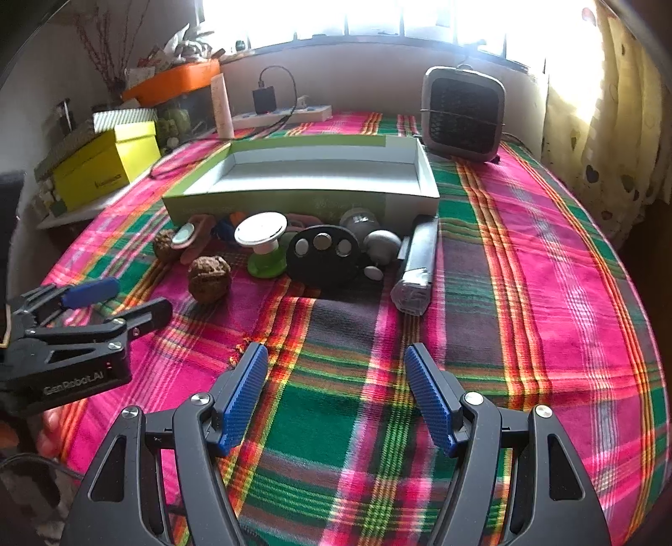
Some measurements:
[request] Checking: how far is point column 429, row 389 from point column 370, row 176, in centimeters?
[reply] 23
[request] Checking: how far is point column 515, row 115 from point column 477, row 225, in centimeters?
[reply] 58
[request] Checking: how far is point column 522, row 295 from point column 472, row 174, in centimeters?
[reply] 20
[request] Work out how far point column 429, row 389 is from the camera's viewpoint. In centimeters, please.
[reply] 8
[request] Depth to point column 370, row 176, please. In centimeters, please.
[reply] 26
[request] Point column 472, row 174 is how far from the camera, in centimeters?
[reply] 27
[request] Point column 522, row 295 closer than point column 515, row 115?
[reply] Yes.
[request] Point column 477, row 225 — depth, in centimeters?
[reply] 20
